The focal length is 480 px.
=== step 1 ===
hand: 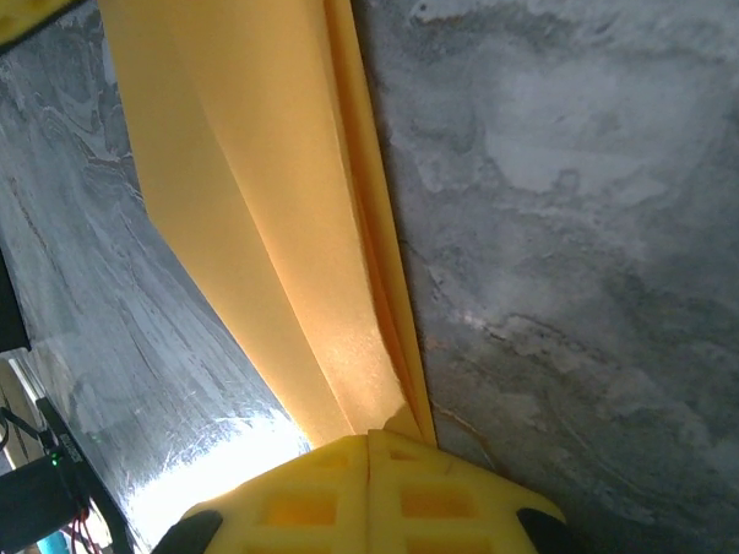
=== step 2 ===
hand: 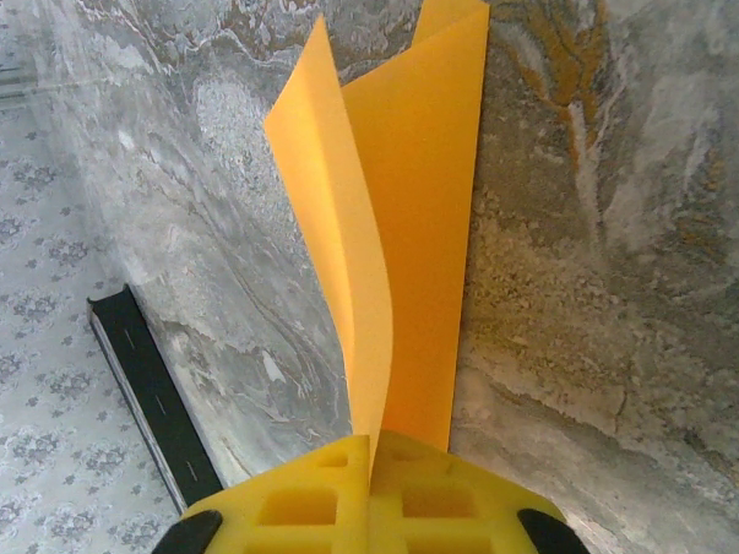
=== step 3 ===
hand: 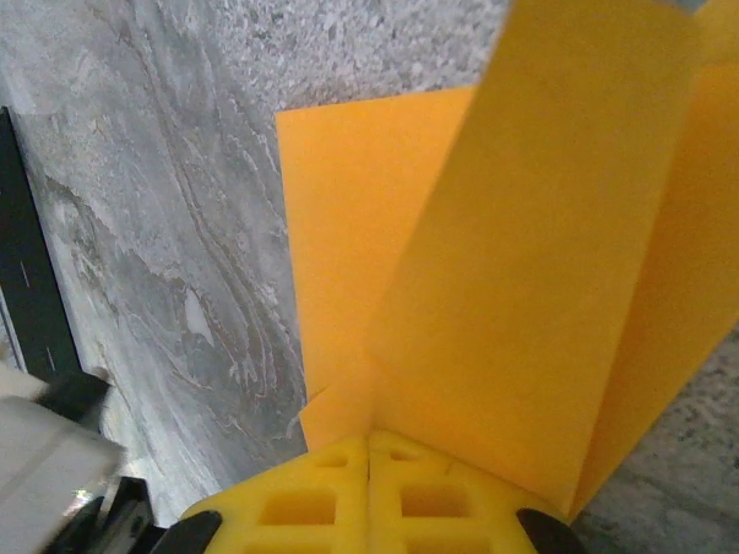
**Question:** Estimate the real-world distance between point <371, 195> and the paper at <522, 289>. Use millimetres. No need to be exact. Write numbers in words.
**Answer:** Twenty-nine millimetres

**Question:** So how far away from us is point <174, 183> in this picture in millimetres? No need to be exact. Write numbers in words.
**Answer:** One hundred forty-five millimetres

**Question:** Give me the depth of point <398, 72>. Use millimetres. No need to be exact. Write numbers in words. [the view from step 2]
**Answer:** Ninety-two millimetres

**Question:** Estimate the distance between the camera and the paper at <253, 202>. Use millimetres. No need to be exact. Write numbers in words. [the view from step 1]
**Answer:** One hundred two millimetres

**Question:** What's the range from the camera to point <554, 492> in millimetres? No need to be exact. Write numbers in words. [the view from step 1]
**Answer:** Sixty-eight millimetres

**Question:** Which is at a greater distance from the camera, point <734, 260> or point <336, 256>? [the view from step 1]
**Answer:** Point <336, 256>

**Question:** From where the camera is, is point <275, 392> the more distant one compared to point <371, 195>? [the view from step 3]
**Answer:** Yep

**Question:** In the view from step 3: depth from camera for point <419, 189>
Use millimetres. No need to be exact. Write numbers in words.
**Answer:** Seventy millimetres

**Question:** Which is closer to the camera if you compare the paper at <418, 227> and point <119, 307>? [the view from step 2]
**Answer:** The paper at <418, 227>

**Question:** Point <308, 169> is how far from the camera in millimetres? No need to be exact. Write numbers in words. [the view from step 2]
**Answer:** One hundred thirty-one millimetres

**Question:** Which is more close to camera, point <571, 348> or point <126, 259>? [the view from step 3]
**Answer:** Point <571, 348>

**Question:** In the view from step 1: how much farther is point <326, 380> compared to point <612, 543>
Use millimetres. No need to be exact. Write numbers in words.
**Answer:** Thirty-seven millimetres

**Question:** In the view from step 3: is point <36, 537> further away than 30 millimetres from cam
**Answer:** Yep

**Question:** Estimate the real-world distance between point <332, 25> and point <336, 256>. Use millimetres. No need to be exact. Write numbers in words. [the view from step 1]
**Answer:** Thirty-seven millimetres

